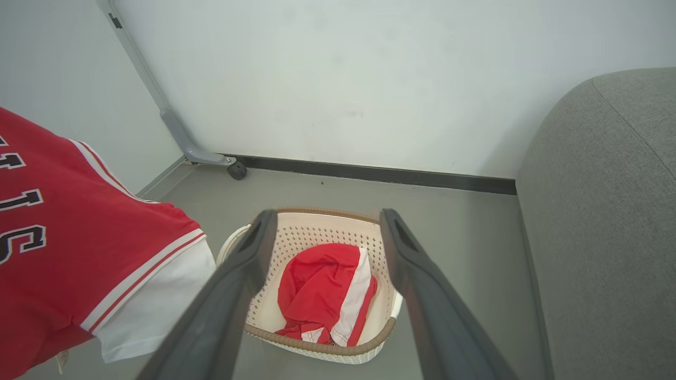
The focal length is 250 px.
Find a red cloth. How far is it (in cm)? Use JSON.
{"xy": [327, 285], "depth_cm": 49.1}
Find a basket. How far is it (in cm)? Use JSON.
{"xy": [310, 227], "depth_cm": 51.8}
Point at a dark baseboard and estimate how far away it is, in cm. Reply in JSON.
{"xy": [395, 176], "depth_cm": 70.1}
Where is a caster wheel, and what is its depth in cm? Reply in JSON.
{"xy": [235, 169], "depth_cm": 81.0}
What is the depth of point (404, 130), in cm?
60.7
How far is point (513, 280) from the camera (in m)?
0.480
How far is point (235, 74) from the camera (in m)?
0.647
